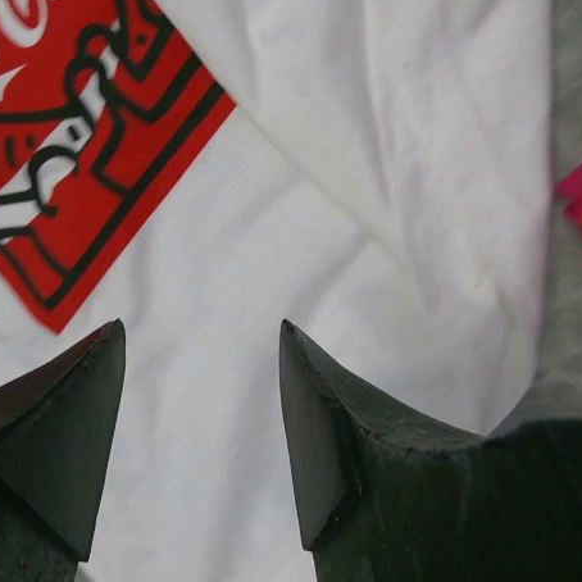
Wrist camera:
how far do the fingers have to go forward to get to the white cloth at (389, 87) The white cloth at (389, 87) is 0.139 meters ahead.
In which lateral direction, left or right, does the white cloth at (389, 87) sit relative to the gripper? Right!
